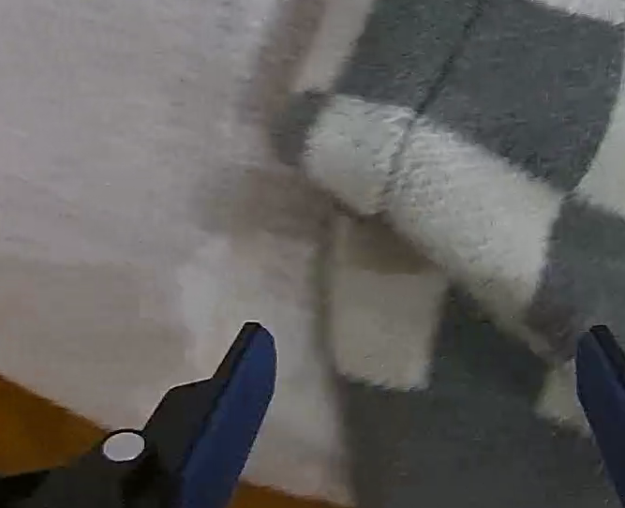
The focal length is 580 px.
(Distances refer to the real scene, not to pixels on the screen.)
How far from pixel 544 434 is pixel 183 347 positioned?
13.9cm

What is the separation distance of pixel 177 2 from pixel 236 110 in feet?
0.152

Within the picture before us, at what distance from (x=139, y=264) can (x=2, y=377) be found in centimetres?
9.6

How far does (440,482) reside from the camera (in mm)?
208

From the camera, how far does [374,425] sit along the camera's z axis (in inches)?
8.11

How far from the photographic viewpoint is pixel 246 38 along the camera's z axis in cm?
18.9

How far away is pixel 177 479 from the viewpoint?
0.078 metres

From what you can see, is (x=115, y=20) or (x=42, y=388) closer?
(x=115, y=20)

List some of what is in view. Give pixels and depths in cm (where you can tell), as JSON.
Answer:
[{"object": "solid grey hem", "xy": [472, 474], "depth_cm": 20.3}, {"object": "checkered garment", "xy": [622, 34]}]

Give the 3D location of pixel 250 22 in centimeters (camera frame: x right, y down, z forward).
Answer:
(-2.4, -7.9, 18.8)

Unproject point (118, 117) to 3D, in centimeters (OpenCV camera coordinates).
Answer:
(-7.3, -4.8, 20.1)

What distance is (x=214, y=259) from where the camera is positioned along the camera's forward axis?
0.207m

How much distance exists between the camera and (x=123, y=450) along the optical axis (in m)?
0.082

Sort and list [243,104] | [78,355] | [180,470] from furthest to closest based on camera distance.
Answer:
[78,355] → [243,104] → [180,470]

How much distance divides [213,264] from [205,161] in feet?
0.121

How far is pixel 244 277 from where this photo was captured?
0.207m

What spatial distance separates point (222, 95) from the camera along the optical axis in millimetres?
194

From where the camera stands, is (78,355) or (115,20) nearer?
(115,20)
